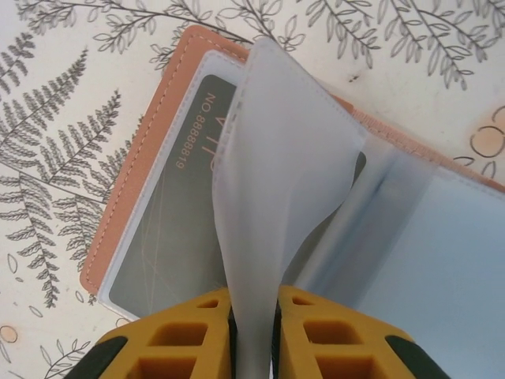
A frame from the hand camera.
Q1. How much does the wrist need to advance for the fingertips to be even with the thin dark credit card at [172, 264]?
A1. 1.5 centimeters

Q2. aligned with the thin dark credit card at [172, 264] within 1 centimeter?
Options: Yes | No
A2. No

